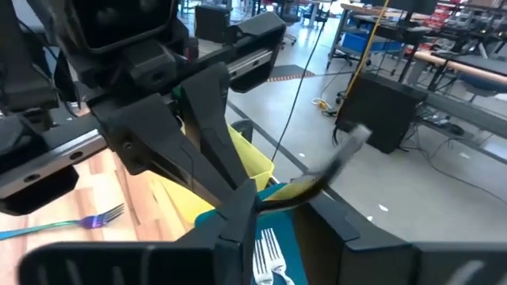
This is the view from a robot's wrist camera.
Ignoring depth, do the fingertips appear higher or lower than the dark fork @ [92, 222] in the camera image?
higher
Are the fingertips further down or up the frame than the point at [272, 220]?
up
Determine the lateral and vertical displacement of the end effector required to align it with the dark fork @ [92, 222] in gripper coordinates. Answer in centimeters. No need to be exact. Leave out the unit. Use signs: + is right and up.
[-26, -20]
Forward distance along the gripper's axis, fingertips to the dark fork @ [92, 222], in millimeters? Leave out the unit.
241
